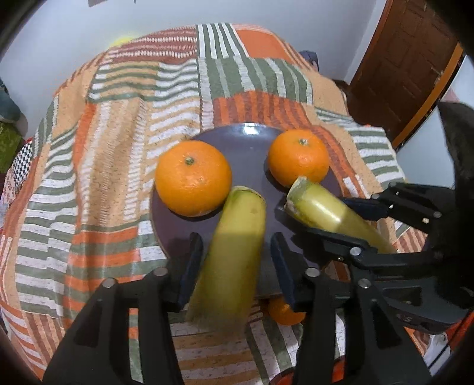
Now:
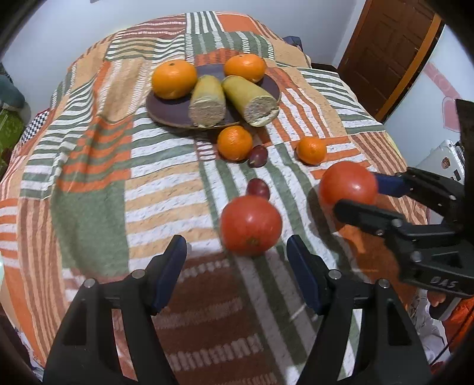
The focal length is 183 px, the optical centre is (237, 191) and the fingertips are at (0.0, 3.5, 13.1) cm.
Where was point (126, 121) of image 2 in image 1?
[126, 238]
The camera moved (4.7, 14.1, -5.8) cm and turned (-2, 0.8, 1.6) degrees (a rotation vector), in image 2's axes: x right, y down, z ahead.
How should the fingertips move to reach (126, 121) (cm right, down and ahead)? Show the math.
Match in image 1: (126, 238)
Lens distortion: too large to triangulate
Depth by eye ~ 20.6 cm
Right of the camera ~ -15.5 cm
Down from the camera ~ -9.7 cm
Offset = (right, down, depth) - fingertips = (-15.5, -9.7, 20.6) - (0.0, 3.5, 13.1) = (-15.5, -13.2, 7.5) cm
Would closing now pinch that exact spot? no
